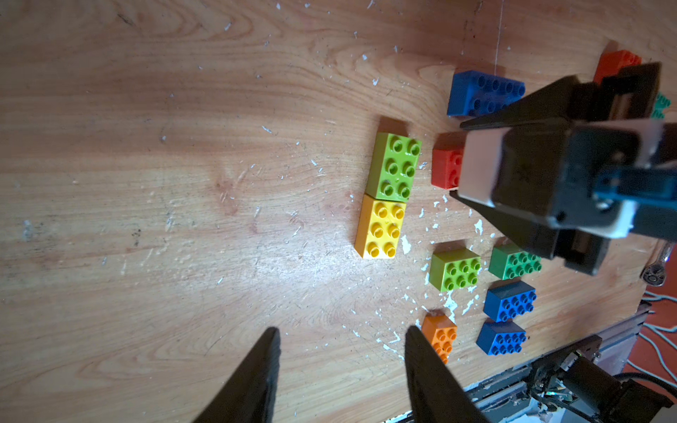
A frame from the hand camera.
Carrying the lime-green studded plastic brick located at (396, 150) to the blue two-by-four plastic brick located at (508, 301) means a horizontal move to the right in the frame.
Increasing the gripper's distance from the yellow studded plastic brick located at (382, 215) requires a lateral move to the left.
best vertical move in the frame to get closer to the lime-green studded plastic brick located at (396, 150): up
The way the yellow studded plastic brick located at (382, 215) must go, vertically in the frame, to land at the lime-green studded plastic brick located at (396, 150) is up.
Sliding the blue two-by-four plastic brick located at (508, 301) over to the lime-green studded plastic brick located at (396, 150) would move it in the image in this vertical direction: up.
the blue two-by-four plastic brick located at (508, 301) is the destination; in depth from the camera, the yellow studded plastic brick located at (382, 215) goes farther
